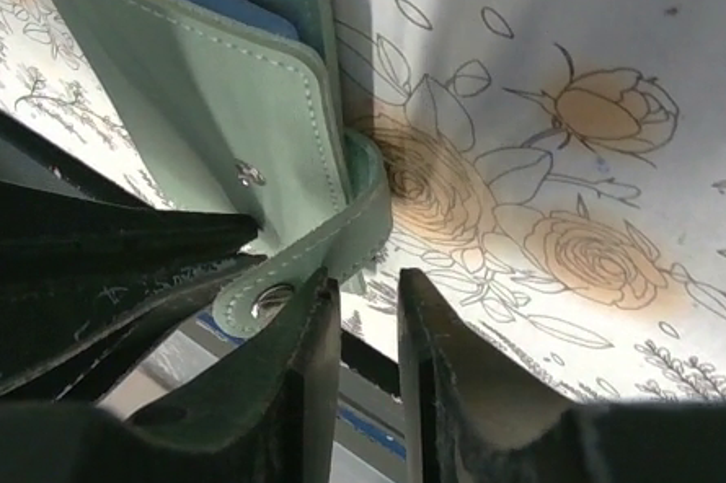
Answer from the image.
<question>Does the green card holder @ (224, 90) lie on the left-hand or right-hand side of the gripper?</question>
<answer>Left</answer>
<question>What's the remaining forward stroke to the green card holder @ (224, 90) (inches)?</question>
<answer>0.9 inches</answer>
